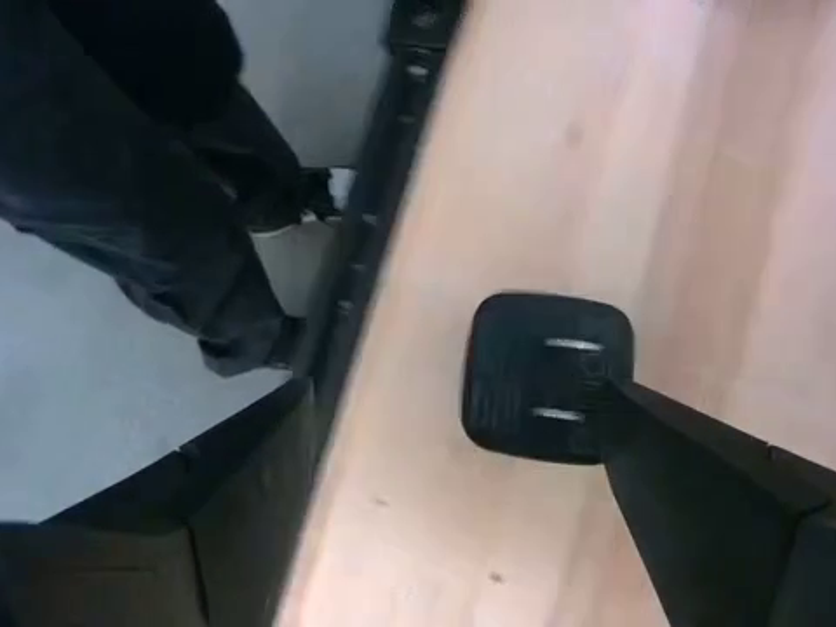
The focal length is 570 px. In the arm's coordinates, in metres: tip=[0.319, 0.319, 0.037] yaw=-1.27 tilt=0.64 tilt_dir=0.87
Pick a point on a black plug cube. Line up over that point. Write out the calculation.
Black plug cube: pixel (546, 377)
Where the gripper would land: (479, 409)
Error right in the image ≈ 0.013 m
Error up in the image ≈ 0.007 m
Image right, in the arm's axes = (cos(yaw), sin(yaw)) = (cos(-1.27), sin(-1.27)) = (0.296, -0.955)
Image up, in the arm's axes = (-sin(yaw), cos(yaw)) = (0.955, 0.296)
Move = error right × image right + error up × image up = 0.013 × (0.296, -0.955) + 0.007 × (0.955, 0.296) = (0.011, -0.010) m
Goal = tip + move = (0.319, 0.319) + (0.011, -0.010) = (0.330, 0.309) m
Distance to move = √(0.011² + (-0.010)²) = 0.015 m
Lined up to begin with (within 0.02 m)? 0.015 < 0.02, so yes
